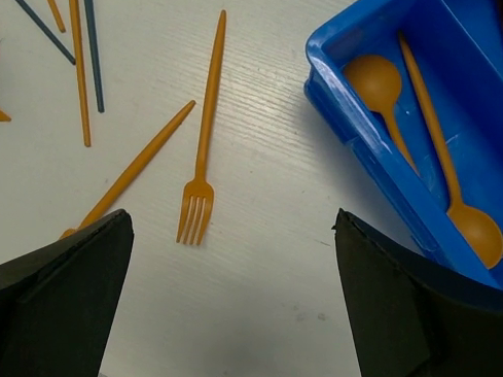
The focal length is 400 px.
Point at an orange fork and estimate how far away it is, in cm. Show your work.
Position in the image: (201, 155)
Opposite edges: (191, 244), (226, 11)
Apparent size = √((226 - 191)² + (244 - 11)²) = 236 px
True size ≈ 17.9 cm
Distance = focal length × true size / apparent size = 400 × 17.9 / 236 = 30.3 cm
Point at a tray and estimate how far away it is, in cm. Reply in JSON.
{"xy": [363, 124], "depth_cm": 21.3}
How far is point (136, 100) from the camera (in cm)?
31.1
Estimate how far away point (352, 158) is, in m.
0.297
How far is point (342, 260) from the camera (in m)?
0.138
